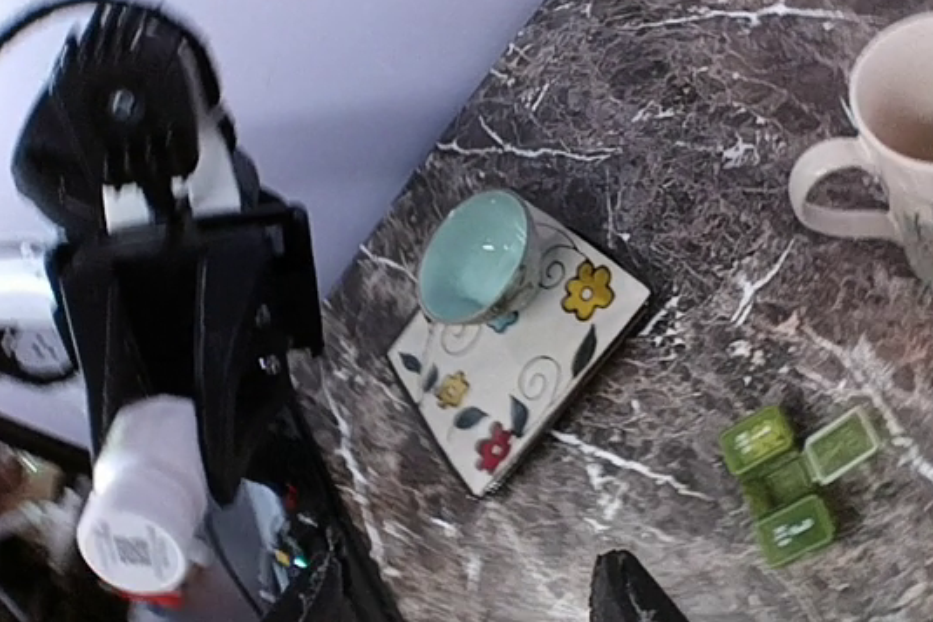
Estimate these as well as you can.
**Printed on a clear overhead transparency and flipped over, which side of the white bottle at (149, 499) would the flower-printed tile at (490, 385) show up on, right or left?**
left

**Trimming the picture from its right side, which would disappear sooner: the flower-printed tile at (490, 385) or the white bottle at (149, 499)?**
the flower-printed tile

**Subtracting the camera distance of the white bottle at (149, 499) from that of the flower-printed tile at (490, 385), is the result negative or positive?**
positive

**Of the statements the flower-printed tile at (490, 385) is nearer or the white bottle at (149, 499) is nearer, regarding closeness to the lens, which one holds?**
the white bottle is nearer

